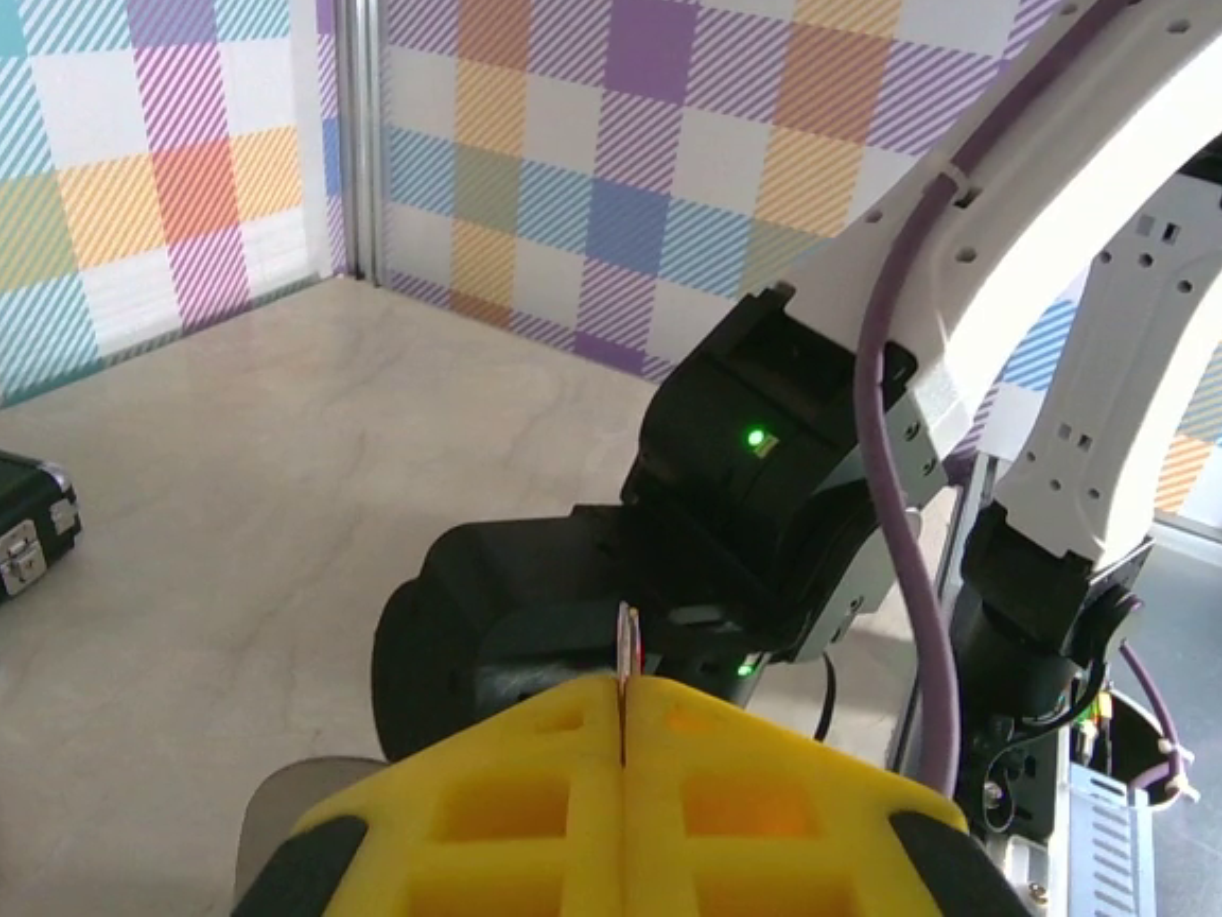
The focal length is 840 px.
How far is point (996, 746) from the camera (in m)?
0.471
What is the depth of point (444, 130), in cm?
93.0
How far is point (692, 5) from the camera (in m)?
0.754
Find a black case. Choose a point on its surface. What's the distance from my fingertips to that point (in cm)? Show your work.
Where the fingertips would meet: at (623, 725), depth ≈ 9.3 cm
Black case: at (13, 504), depth ≈ 48.1 cm
Ahead = object depth - fingertip depth = 48.1 - 9.3 = 38.8 cm
Right of the fingertips ≈ -35.2 cm
Down from the fingertips ≈ 1.9 cm
Straight-line distance = sqrt(ahead^2 + right^2 + down^2) = sqrt(38.8^2 + (-35.2)^2 + 1.9^2) = 52.4 cm
